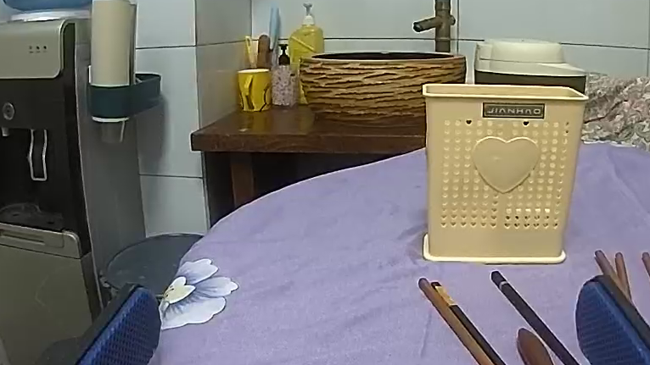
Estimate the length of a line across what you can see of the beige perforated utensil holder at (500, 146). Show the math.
Real size ≈ 12.9 cm
Opposite edges: (427, 172), (574, 174)
Size in the image = √((574 − 427)² + (174 − 172)²) = 147 px
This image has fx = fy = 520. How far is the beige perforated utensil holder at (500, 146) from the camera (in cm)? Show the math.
Distance = focal length × real size ÷ size in the image = 520 × 12.9 ÷ 147 = 45.6 cm
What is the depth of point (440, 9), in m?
1.324
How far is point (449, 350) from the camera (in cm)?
32.4
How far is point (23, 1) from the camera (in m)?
0.857
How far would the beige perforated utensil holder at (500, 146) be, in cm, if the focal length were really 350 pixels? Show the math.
Distance = focal length × real size ÷ size in the image = 350 × 12.9 ÷ 147 = 30.7 cm
